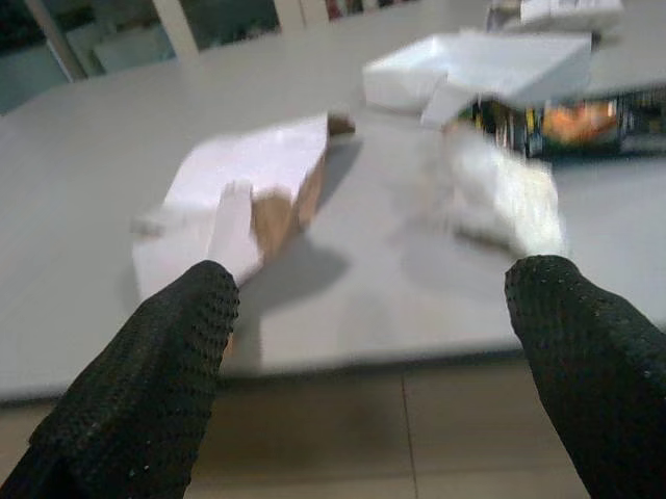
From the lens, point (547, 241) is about 17.6 centimeters away.
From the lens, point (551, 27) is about 40.5 centimeters away.
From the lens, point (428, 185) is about 24.3 centimeters away.
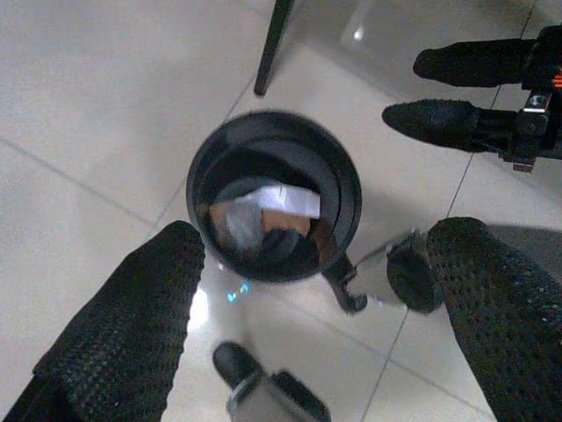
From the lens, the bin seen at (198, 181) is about 51.7 centimeters away.
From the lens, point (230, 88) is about 74.0 centimeters away.
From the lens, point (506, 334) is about 6.6 centimeters away.
